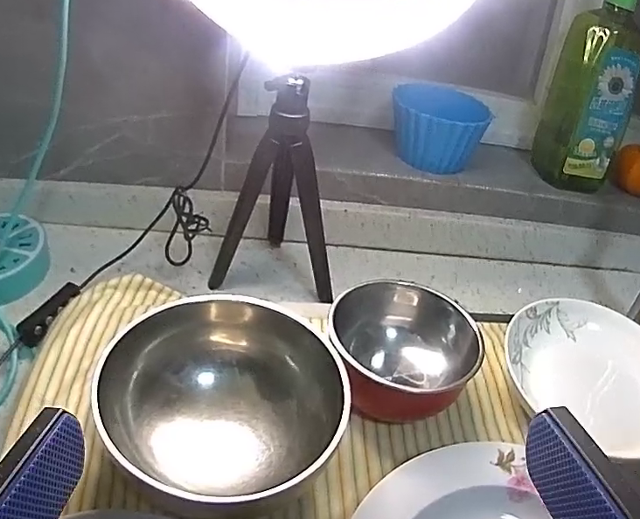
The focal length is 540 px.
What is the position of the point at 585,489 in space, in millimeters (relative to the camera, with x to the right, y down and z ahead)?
(49, 42, 83)

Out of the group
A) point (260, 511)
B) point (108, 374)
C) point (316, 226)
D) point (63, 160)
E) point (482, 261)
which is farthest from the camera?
point (482, 261)

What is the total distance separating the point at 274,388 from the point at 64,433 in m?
0.241

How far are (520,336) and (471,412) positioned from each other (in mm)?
93

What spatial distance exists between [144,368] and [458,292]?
0.350m

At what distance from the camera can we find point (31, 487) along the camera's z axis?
3.27 inches

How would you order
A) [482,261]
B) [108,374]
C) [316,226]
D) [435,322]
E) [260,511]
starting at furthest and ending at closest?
[482,261] → [316,226] → [435,322] → [108,374] → [260,511]

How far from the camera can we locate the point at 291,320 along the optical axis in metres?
0.341

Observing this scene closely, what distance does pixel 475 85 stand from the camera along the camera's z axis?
0.634 m

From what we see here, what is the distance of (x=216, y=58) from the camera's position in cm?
47.1

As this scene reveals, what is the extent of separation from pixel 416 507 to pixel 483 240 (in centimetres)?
36.4

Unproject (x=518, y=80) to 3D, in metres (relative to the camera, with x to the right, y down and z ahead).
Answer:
(0.257, -0.230, 0.634)

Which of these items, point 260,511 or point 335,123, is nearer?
point 260,511

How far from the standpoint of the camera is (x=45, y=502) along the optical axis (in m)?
0.087

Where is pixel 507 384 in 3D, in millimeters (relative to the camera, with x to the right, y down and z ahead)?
(153, 101, 411)

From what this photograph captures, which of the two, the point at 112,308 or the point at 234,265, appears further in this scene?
the point at 234,265

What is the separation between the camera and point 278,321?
13.53 inches

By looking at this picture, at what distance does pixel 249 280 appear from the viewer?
52.4 centimetres

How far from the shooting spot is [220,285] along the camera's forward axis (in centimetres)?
50.9

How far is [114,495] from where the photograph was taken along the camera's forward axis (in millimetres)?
294

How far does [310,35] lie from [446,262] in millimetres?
316

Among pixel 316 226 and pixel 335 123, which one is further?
pixel 335 123

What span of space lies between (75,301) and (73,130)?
0.638 ft
